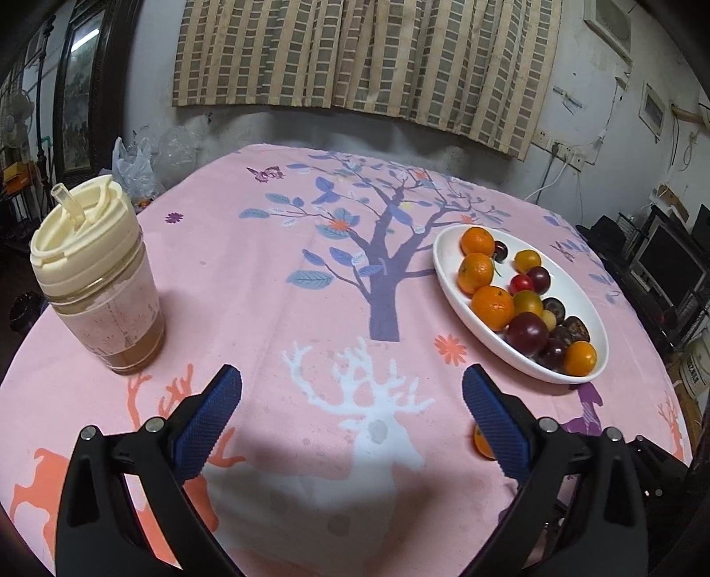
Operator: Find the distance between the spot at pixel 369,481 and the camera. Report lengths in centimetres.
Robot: 13 cm, roughly.
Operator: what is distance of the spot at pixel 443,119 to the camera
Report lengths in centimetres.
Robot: It's 79 cm away.
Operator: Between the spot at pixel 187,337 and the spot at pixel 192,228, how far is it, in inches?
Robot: Around 6 in, point to point.
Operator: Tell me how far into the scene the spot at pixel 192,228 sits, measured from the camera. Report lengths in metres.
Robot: Somewhere near 0.28 m.
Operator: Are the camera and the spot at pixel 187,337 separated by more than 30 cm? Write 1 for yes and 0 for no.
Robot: 0
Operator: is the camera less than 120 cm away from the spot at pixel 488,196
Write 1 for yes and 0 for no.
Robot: 1
